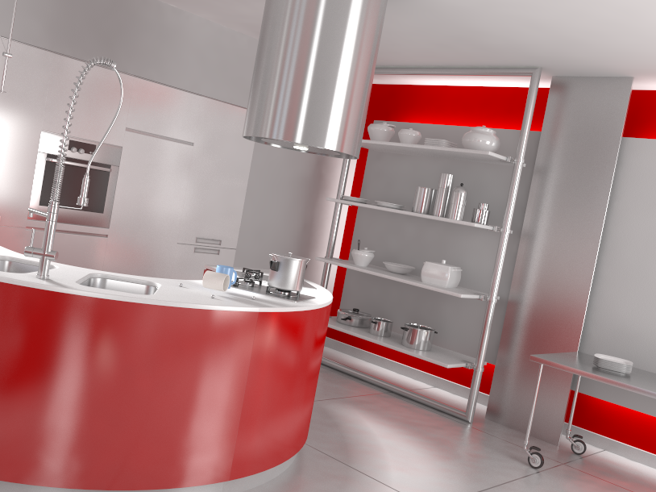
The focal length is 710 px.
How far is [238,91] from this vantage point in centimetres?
582

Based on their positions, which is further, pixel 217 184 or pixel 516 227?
pixel 217 184

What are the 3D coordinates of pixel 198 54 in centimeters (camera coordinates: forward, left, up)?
(550, 99, 147)

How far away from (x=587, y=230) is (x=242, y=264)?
111 inches

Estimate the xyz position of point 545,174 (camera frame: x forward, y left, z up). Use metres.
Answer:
(5.21, -1.59, 0.52)

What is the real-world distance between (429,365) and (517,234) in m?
1.49

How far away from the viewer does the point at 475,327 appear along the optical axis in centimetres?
558

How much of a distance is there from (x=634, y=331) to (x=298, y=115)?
9.11 ft

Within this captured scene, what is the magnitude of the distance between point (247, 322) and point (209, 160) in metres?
2.89

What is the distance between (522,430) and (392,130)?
101 inches

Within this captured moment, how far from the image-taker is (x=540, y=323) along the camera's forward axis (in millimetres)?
5141

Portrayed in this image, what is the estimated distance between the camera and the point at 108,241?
522cm

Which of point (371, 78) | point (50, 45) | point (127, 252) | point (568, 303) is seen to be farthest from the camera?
point (127, 252)

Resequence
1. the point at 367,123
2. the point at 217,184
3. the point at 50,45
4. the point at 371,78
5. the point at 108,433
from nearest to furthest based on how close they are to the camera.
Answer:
the point at 108,433 → the point at 371,78 → the point at 50,45 → the point at 217,184 → the point at 367,123

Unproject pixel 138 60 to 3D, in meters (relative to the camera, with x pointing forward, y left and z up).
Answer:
(5.15, 1.36, 1.32)

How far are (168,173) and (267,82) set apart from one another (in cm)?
206

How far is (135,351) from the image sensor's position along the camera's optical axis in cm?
285

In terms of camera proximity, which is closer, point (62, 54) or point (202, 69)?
point (62, 54)

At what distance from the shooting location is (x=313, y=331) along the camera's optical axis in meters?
3.54

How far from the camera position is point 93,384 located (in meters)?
2.81

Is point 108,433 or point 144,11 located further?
point 144,11

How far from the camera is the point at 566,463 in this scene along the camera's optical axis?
4626mm

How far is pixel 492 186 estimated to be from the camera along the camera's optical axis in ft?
18.3
